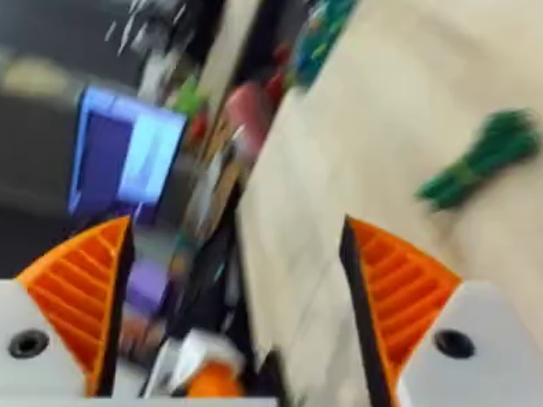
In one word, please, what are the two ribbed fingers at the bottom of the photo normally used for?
Grasping

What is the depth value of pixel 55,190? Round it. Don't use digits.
Two hundred forty-three centimetres

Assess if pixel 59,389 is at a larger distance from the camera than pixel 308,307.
Nope

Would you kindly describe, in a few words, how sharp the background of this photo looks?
Very blurry

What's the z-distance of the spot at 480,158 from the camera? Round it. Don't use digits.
Thirty-eight centimetres

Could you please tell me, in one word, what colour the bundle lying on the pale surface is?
Green

